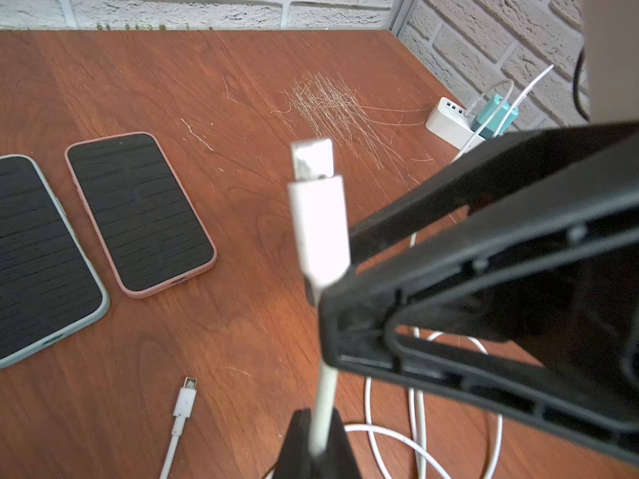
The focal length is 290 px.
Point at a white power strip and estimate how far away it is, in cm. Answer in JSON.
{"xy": [449, 124], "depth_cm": 44.1}
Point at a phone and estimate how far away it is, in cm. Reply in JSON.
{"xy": [152, 233], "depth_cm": 23.7}
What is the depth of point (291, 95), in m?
0.392
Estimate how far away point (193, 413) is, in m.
0.192
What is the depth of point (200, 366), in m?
0.206
